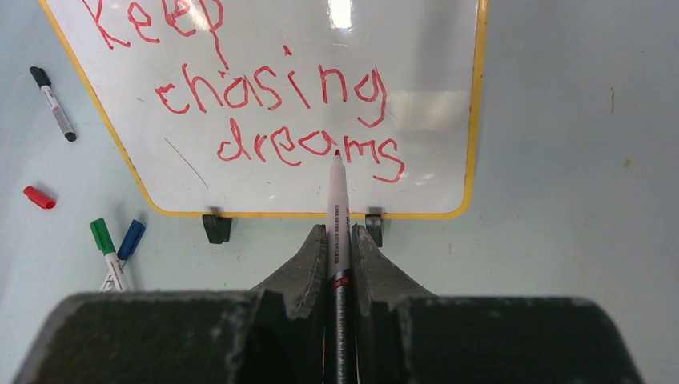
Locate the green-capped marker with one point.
(104, 244)
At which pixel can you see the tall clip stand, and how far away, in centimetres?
The camera can't see the tall clip stand from here.
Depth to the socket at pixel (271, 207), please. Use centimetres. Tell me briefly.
The camera can't see the socket from here.
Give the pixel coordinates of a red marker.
(336, 201)
